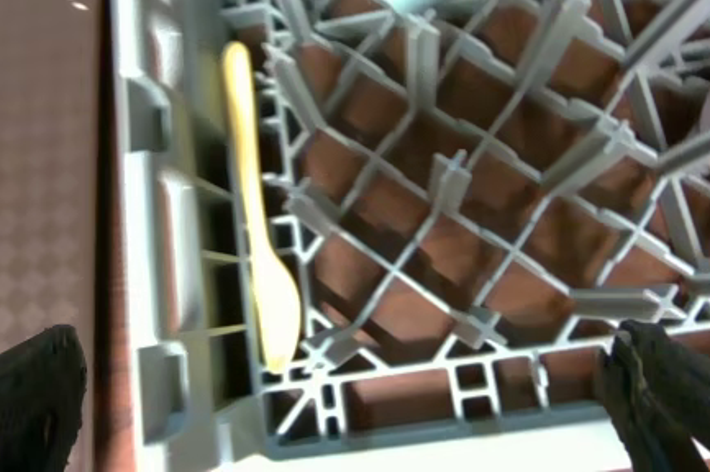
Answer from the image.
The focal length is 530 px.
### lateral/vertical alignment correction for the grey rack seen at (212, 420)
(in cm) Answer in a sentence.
The planar move that aligns the end effector with the grey rack is 4.6cm left and 9.4cm down.

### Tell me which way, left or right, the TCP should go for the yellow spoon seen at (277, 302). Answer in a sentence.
To center on the yellow spoon, the arm must translate left.

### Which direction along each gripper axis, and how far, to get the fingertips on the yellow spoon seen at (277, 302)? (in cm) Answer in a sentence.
The fingertips will meet the yellow spoon seen at (277, 302) after a gripper-frame move of 2.8cm left, 8.6cm down and 12.8cm forward.

